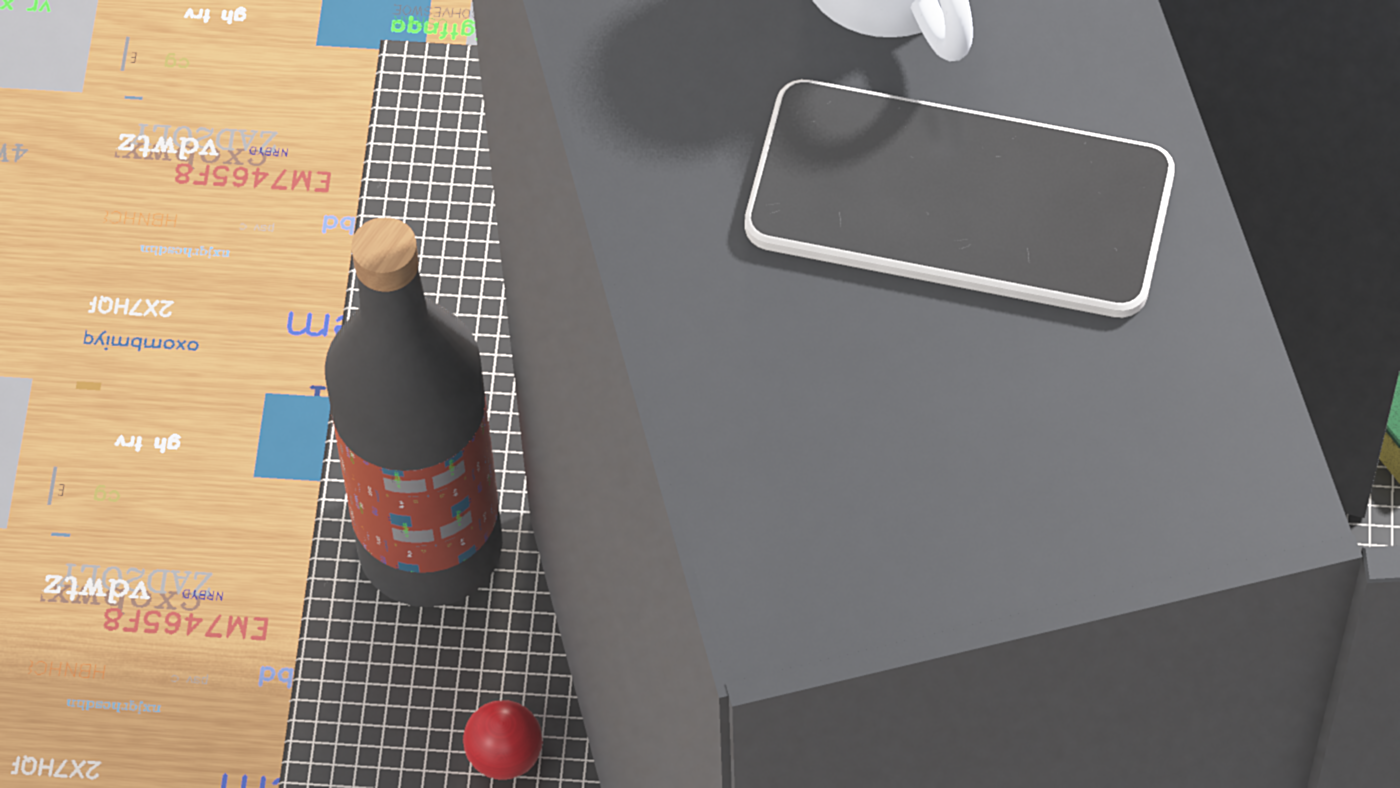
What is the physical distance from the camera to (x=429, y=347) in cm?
215.6

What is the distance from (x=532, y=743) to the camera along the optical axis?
2.27 metres

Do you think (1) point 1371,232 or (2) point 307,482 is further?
(2) point 307,482

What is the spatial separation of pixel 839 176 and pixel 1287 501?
0.20 metres

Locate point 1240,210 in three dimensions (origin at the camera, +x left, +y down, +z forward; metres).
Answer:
(-0.254, -0.086, 2.133)

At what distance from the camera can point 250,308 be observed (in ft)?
10.29

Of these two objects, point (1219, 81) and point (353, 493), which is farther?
point (353, 493)

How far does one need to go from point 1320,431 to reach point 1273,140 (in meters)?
0.26

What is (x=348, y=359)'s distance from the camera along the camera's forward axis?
216.9cm

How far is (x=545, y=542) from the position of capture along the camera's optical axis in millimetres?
2285

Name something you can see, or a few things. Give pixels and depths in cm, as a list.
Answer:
- phone (960,198): 163.7 cm
- bottle (412,430): 217.8 cm

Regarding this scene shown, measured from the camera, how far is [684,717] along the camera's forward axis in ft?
5.60

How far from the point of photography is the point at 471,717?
227.9 cm

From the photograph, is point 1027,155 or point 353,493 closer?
point 1027,155

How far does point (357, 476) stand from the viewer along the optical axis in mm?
2238

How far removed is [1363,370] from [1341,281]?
0.08 m

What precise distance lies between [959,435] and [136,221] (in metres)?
1.65

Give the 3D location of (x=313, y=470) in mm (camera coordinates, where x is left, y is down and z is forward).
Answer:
(262, 52, 3072)
